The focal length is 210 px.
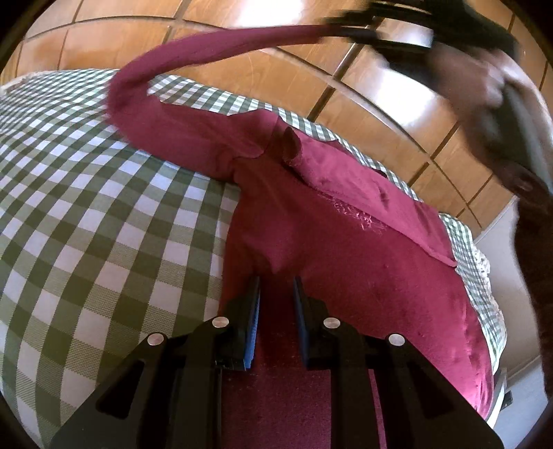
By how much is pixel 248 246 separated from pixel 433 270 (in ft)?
0.860

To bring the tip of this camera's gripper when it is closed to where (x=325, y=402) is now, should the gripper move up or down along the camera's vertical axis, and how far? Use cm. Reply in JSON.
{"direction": "down", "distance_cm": 5.9}

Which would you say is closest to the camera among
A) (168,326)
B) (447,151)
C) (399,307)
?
(168,326)

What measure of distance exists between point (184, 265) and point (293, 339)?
0.243ft

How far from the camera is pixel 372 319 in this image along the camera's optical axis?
0.133m

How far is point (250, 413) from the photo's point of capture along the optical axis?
7.5 centimetres

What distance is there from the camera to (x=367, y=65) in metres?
0.344

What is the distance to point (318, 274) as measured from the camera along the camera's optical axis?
14.1 centimetres

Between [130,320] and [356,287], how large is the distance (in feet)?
0.478

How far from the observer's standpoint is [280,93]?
15.83 inches

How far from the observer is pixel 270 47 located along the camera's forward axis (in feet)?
1.058

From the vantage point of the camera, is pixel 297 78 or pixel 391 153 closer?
pixel 297 78

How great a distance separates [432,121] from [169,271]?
688mm

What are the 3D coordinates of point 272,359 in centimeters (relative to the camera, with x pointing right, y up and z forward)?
(-0.2, -6.6, 9.7)

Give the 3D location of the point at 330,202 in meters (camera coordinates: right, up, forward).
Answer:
(0.053, 0.029, 0.205)

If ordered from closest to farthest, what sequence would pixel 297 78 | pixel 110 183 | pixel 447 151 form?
pixel 110 183
pixel 297 78
pixel 447 151

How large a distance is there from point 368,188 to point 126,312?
28.3cm

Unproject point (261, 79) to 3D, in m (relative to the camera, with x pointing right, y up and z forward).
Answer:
(-0.032, 0.327, 0.376)

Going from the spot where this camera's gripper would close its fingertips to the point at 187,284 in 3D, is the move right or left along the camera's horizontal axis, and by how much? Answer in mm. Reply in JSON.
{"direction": "left", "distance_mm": 48}

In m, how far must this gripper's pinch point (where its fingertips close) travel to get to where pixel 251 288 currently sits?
0.027

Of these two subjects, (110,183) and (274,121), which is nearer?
(110,183)

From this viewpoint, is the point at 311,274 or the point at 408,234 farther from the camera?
the point at 408,234

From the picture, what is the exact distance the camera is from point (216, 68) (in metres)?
0.344

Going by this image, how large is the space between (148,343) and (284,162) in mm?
198

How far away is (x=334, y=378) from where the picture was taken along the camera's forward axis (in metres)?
0.054

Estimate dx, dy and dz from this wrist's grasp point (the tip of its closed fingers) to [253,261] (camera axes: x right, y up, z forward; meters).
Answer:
(-0.014, 0.016, 0.001)

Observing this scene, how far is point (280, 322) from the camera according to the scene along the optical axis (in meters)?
0.111
